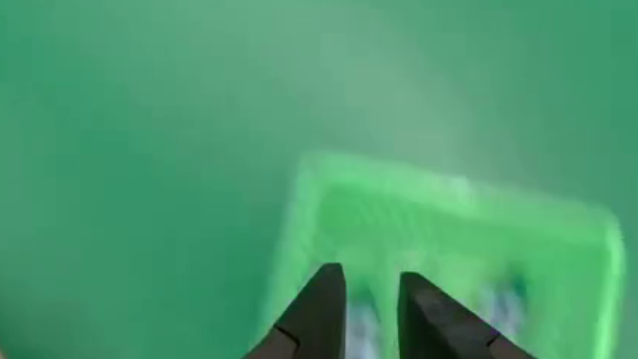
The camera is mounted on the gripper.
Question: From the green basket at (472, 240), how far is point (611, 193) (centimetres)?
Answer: 7.1 cm

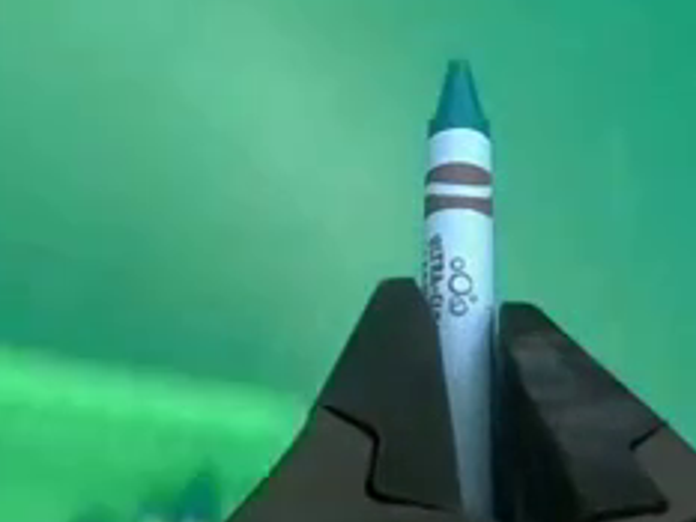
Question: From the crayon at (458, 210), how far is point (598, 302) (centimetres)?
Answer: 16.5 cm

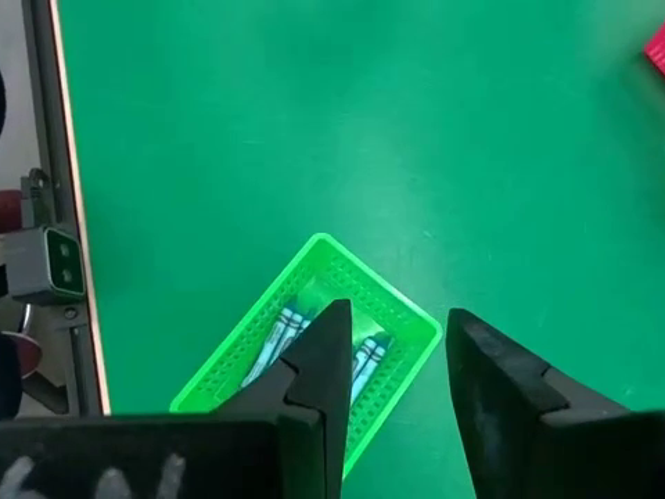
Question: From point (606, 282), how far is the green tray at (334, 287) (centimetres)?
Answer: 24.9 cm

